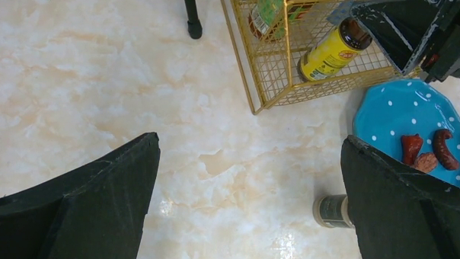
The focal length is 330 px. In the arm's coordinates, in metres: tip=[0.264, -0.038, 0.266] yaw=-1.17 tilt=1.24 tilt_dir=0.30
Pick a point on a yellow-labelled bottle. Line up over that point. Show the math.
Yellow-labelled bottle: pixel (327, 58)
Going straight down, the gripper lands at: (186, 191)
Gap right in the image ≈ 0.136 m
Gap up in the image ≈ 0.139 m
Image right, in the arm's axes = (cos(yaw), sin(yaw)) = (cos(-1.17), sin(-1.17)) = (0.390, -0.921)
Image up, in the arm's axes = (-sin(yaw), cos(yaw)) = (0.921, 0.390)
Move = gap right · image right + gap up · image up = 0.136 · (0.390, -0.921) + 0.139 · (0.921, 0.390) = (0.181, -0.071) m
New position = tip + move = (0.264, -0.038) + (0.181, -0.071) = (0.445, -0.109) m
Length of the move = √(0.181² + (-0.071)²) = 0.194 m
Lined up already (within 0.02 m)? 0.194 ≥ 0.02, so no
